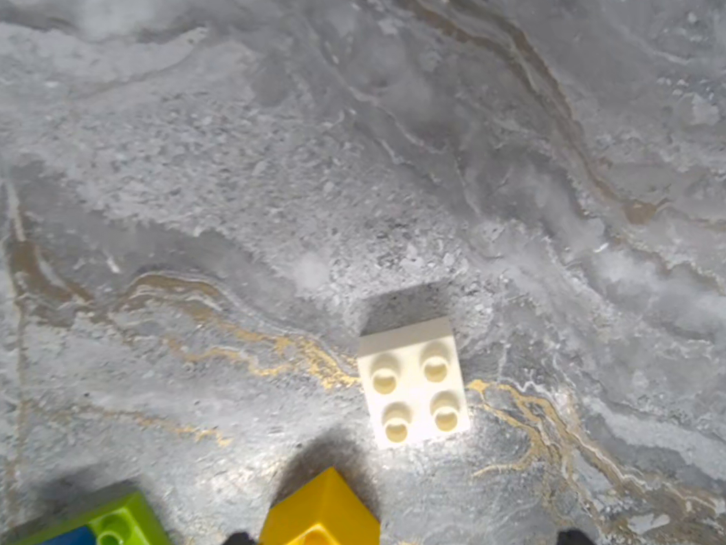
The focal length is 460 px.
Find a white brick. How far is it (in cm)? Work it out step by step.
Location: (413, 382)
Endpoints: (364, 395), (461, 373)
Size in pixels = √((461 − 364)² + (395 − 373)²) = 99 px
True size ≈ 3.2 cm
Distance = focal length × true size / size in pixels = 460 × 3.2 / 99 = 14.9 cm
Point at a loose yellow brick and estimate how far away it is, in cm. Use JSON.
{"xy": [317, 540], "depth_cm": 15.0}
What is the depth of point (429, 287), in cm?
16.0
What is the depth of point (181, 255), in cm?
15.6
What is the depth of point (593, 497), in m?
0.182
